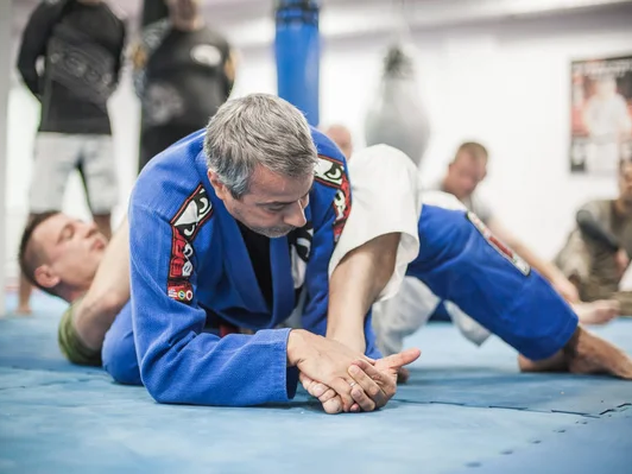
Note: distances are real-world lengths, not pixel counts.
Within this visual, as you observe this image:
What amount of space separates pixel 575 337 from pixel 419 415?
87 cm

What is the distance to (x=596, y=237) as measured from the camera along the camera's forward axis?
6279mm

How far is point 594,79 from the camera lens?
28.6 ft

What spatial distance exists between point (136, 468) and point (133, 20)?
10.3m

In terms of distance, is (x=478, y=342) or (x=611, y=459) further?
(x=478, y=342)

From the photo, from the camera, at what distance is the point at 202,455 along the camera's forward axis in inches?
59.0

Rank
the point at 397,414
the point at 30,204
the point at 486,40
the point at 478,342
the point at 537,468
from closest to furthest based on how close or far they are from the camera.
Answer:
the point at 537,468 < the point at 397,414 < the point at 478,342 < the point at 30,204 < the point at 486,40

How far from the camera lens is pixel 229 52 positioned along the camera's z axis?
5.20m

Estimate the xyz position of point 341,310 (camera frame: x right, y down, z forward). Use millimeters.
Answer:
(61, 175, 2109)

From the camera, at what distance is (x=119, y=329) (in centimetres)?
251

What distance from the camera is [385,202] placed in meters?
2.26

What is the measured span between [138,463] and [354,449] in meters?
0.37

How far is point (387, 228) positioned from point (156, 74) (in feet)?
10.6

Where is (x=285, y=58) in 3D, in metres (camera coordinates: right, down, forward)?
(-0.12, -0.71, 3.55)

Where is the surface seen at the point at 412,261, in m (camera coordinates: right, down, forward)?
(0.27, 0.07, 2.49)

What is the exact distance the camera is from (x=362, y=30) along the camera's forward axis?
963 cm

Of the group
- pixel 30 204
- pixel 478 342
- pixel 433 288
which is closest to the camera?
pixel 433 288

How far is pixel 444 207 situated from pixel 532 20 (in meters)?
7.02

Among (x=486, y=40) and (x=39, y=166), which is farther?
(x=486, y=40)

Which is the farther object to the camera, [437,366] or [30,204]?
[30,204]

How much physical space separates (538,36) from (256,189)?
776 centimetres

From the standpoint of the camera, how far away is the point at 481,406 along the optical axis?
79.8 inches

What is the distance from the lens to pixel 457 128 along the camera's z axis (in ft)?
30.8
